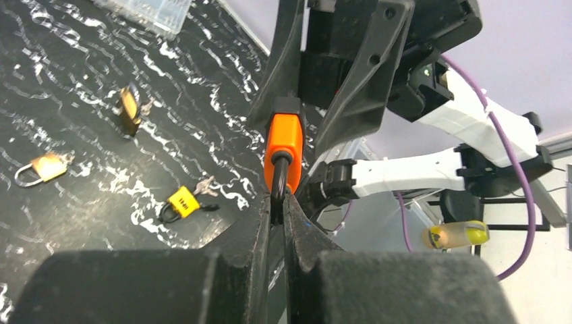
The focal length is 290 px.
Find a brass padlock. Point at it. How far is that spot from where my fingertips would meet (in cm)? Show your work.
Where the fingertips would meet: pixel (276, 199), depth ≈ 14.9 cm
Brass padlock: pixel (50, 165), depth ≈ 43.2 cm
Forward = object depth − fingertip depth = 43.2 − 14.9 = 28.3 cm
Right of the fingertips ≈ -34.3 cm
Down from the fingertips ≈ -1.7 cm
Distance = √(forward² + right² + down²) = √(28.3² + (-34.3)² + (-1.7)²) = 44.5 cm
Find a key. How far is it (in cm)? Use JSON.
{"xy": [201, 189], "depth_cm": 56.2}
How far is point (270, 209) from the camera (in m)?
0.124
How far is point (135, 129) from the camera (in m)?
0.506
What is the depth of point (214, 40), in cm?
70.5
